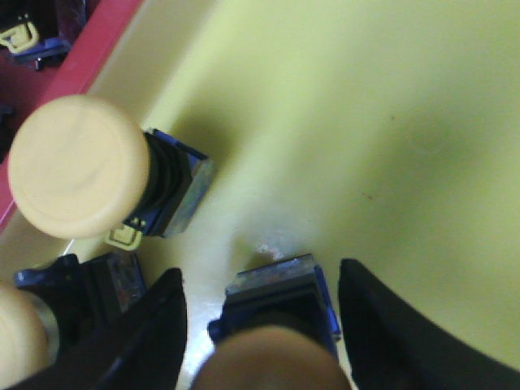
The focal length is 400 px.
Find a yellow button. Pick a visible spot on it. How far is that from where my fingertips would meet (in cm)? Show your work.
Where the fingertips would meet: pixel (267, 295), depth ≈ 11.7 cm
Yellow button: pixel (80, 158), depth ≈ 10.5 cm
Forward = object depth − fingertip depth = 10.5 − 11.7 = -1.2 cm
Right of the fingertips ≈ -4.9 cm
Down from the fingertips ≈ -3.9 cm
Total distance = √(forward² + right² + down²) = √((-1.2)² + (-4.9)² + (-3.9)²) = 6.4 cm
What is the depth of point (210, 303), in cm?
17.3
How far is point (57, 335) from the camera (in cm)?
11.3
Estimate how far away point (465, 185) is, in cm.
16.1
